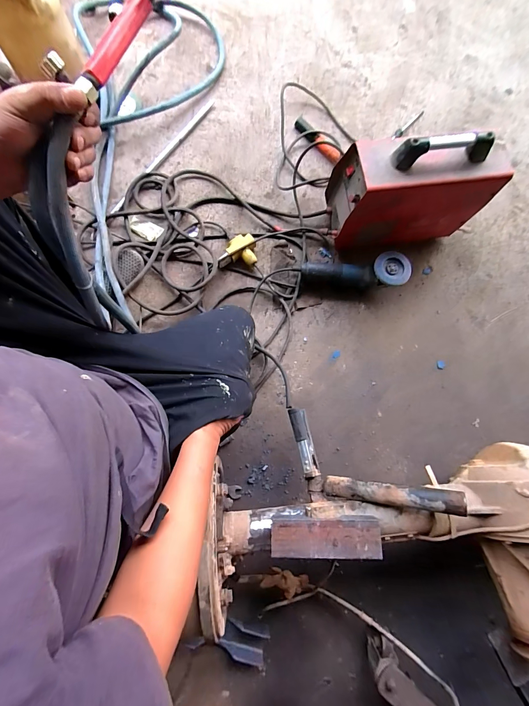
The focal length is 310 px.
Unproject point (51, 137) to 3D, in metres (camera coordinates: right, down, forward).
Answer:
(-0.206, -0.208, 0.295)

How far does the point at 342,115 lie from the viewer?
953 millimetres

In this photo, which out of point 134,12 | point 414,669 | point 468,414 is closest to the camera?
point 134,12

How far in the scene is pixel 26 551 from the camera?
6.63 inches

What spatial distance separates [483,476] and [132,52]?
1.55 metres

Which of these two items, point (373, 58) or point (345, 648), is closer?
point (345, 648)

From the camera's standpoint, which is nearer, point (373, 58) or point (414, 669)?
point (414, 669)

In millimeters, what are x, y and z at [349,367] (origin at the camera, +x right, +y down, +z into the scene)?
(232, 39, 836)

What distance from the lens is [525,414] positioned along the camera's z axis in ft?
2.68

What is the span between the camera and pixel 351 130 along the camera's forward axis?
37.73 inches

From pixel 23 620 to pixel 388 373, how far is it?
2.731ft

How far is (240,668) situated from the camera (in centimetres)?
69.9

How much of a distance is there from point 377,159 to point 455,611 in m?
1.08

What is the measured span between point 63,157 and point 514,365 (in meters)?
1.07

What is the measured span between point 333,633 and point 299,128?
135.3cm

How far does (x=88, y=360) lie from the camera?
46.9cm

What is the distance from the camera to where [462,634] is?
0.74 metres

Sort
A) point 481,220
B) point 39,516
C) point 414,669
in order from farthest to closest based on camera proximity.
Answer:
point 481,220 > point 414,669 > point 39,516

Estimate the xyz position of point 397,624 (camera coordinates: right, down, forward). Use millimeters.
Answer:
(322, 656, 740)

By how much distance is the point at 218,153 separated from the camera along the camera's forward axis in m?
0.92

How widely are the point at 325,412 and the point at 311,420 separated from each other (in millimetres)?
42

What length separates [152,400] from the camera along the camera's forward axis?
1.536 feet
